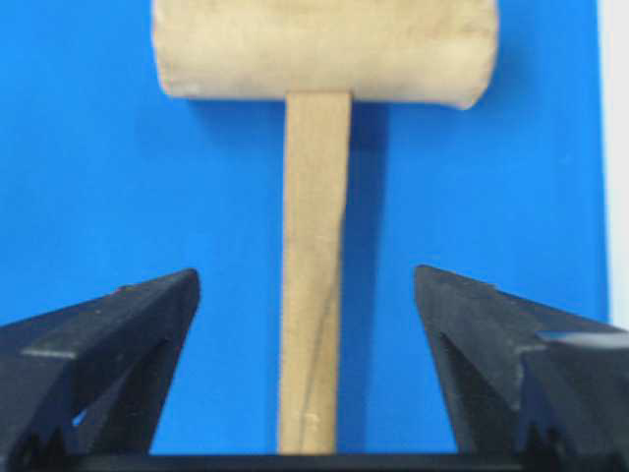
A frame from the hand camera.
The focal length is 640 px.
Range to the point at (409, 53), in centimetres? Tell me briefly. The camera sees the point at (409, 53) at a depth of 19.9 centimetres.
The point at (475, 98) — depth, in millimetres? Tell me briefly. The point at (475, 98) is at a depth of 212 millimetres.
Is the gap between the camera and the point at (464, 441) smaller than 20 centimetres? Yes.
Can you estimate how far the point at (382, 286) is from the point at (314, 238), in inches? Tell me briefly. The straight-line distance between the point at (314, 238) and the point at (382, 286) is 1.4 inches.
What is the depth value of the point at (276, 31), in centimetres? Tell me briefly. The point at (276, 31) has a depth from the camera of 19.8 centimetres.
